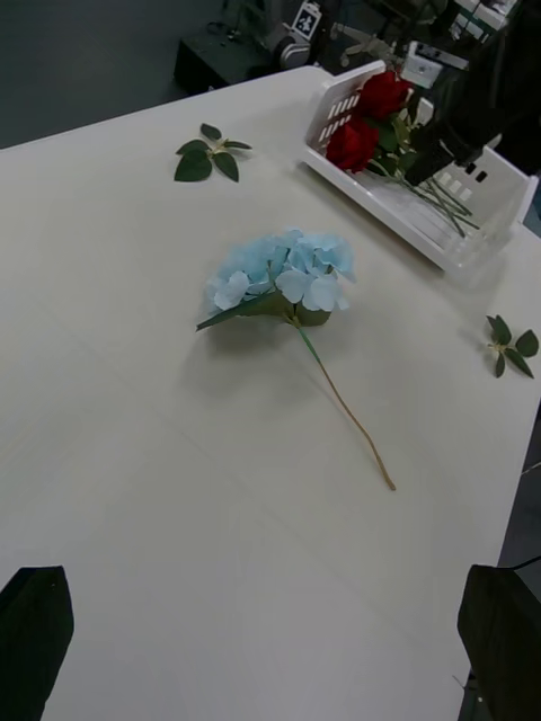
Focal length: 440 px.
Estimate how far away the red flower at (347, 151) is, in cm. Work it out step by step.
Physical span ≈ 7.7 cm
Endpoints: (338, 167), (365, 124)
Span in the image = sqrt((365 - 338)^2 + (167 - 124)^2) = 51 px
Distance = focal length * physical span / span in the image = 440 * 7.7 / 51 = 66.4 cm
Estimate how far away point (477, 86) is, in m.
0.462
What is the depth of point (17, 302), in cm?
42.1
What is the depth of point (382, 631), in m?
0.383
